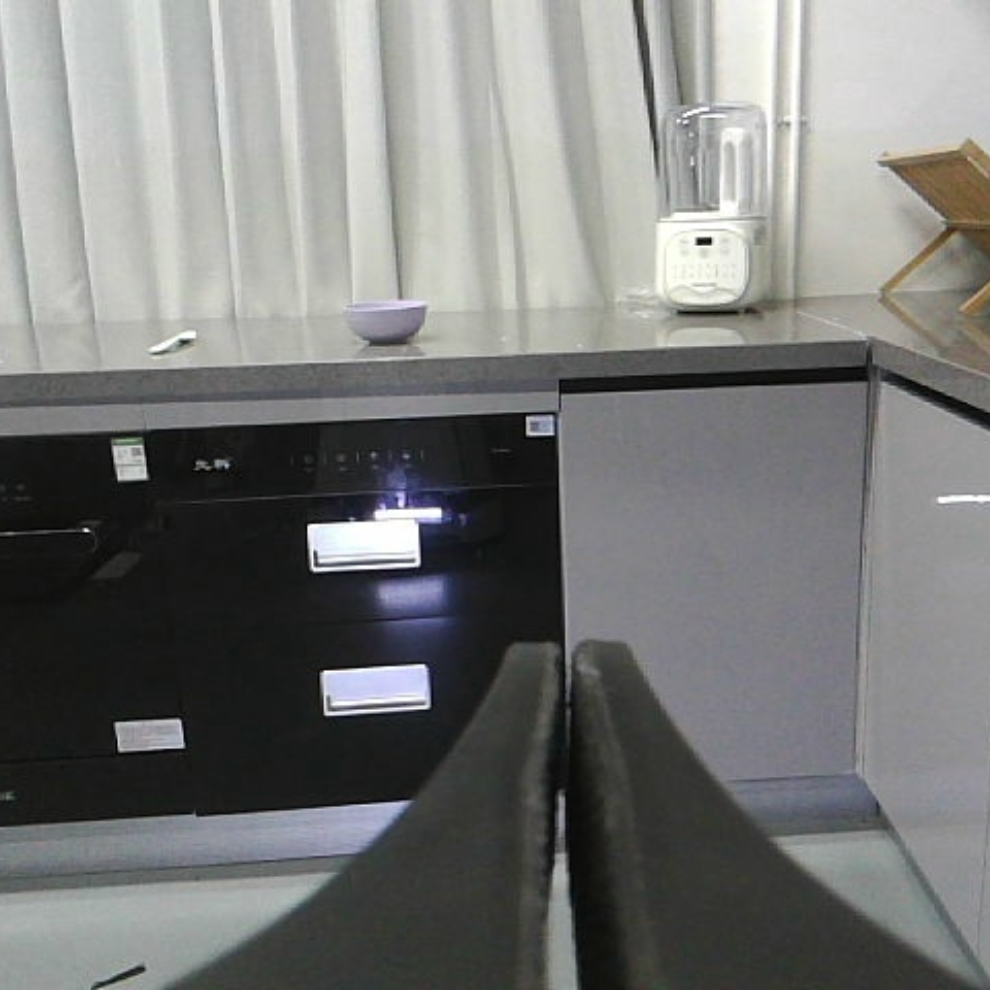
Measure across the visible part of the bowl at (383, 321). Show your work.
Actual span ≈ 10.8 cm
Edge pixels: (349, 321), (421, 321)
Span in pixels = 421 − 349 = 72 px
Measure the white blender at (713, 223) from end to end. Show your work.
Actual span ≈ 36.7 cm
Edge pixels: (713, 104), (713, 308)
Span in pixels = 308 − 104 = 204 px
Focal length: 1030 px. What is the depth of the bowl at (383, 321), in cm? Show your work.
Distance = focal length × actual span ÷ span in pixels = 1030 × 10.8 ÷ 72 = 154.5 cm
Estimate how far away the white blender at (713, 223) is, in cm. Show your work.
Distance = focal length × actual span ÷ span in pixels = 1030 × 36.7 ÷ 204 = 185.3 cm
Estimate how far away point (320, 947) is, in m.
0.06
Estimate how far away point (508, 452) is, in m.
1.51
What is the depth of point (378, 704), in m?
1.60
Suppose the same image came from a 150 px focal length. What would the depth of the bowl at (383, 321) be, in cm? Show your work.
Distance = focal length × actual span ÷ span in pixels = 150 × 10.8 ÷ 72 = 22.5 cm
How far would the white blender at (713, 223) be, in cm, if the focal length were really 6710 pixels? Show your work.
Distance = focal length × actual span ÷ span in pixels = 6710 × 36.7 ÷ 204 = 1207.1 cm
